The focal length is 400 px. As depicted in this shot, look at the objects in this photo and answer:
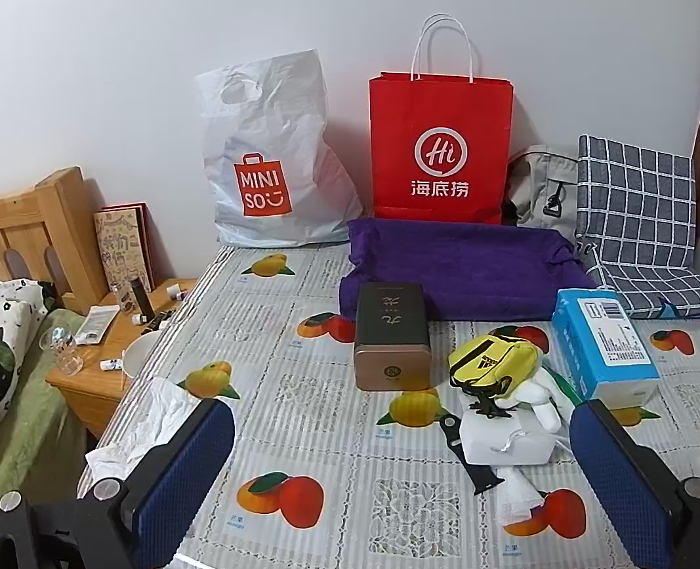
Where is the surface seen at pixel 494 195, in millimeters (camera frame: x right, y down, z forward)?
(243, -152, 645)

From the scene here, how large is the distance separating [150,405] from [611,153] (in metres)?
0.770

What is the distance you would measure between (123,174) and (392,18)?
0.694m

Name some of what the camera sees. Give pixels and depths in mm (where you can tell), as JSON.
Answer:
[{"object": "white box", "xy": [508, 438], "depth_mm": 308}, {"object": "folded purple towel", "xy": [462, 264], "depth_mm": 621}, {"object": "brown tin", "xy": [391, 344], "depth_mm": 409}, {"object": "grey bag", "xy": [548, 186], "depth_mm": 630}, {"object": "yellow pouch", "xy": [491, 359]}, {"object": "white plush toy", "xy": [533, 395], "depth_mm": 330}]

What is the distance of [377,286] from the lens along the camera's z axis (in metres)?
0.490

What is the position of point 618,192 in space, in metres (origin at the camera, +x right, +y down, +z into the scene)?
(0.439, -0.155, 0.546)

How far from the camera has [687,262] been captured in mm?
551

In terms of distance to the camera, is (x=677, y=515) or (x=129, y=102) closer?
(x=677, y=515)

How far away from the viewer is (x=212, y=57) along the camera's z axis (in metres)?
0.672

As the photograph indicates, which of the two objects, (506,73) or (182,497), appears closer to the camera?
(182,497)

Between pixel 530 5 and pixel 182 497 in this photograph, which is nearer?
pixel 182 497

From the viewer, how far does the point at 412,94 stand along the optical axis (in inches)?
22.51

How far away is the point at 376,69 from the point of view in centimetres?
66.0

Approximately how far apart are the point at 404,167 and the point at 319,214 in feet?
0.524

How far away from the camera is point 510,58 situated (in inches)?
24.05

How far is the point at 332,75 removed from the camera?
0.675m

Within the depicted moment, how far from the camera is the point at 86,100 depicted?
2.417 ft

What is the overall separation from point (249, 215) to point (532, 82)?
1.849 feet
